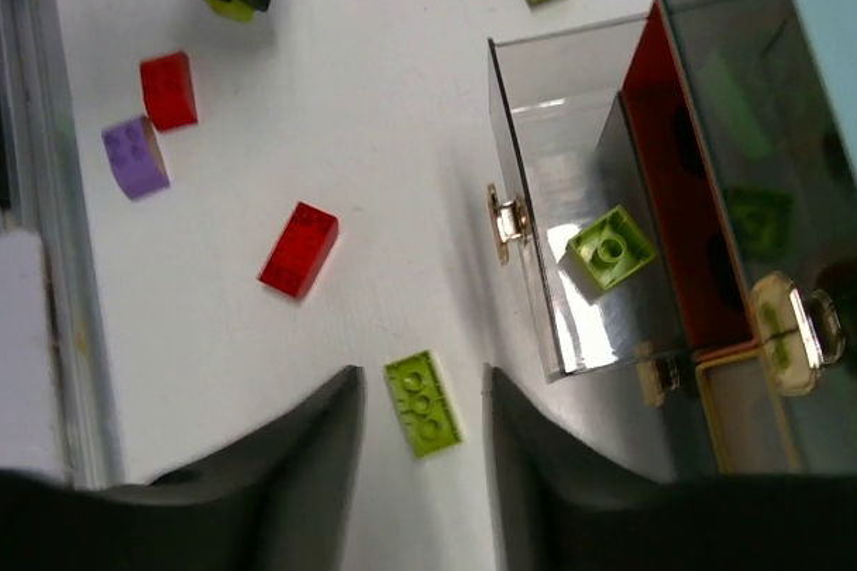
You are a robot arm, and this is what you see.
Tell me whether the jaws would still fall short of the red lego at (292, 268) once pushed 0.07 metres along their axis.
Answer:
yes
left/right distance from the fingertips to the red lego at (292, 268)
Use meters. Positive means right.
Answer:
-0.102
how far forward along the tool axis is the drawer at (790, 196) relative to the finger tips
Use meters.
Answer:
0.066
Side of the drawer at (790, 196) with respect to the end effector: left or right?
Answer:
right
